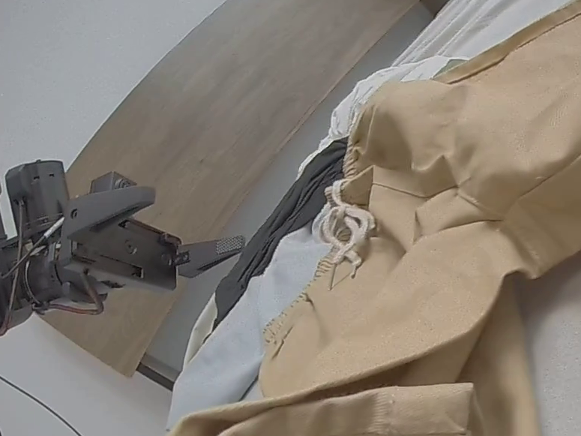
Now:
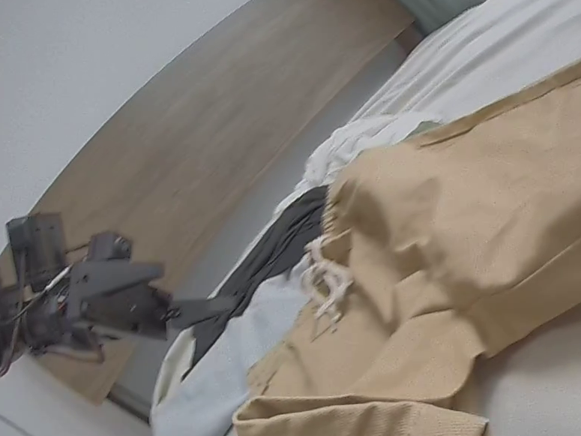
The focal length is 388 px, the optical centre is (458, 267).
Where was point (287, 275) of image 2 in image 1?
[309, 227]
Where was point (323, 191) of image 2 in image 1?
[346, 140]
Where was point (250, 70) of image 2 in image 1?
[273, 36]
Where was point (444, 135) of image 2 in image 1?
[475, 68]
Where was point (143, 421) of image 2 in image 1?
[169, 389]
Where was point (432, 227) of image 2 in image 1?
[462, 127]
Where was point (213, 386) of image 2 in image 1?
[232, 348]
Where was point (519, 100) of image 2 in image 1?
[558, 19]
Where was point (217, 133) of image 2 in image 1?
[240, 100]
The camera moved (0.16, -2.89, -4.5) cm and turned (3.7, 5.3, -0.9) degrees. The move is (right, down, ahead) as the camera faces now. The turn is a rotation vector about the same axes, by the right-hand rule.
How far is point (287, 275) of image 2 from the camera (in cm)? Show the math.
Same point in image 1: (309, 227)
Lens distortion: too large to triangulate
Depth by eye: about 45.4 cm
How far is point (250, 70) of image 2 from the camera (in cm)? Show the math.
Same point in image 1: (273, 36)
Lens distortion: too large to triangulate
Depth by eye: about 91.1 cm
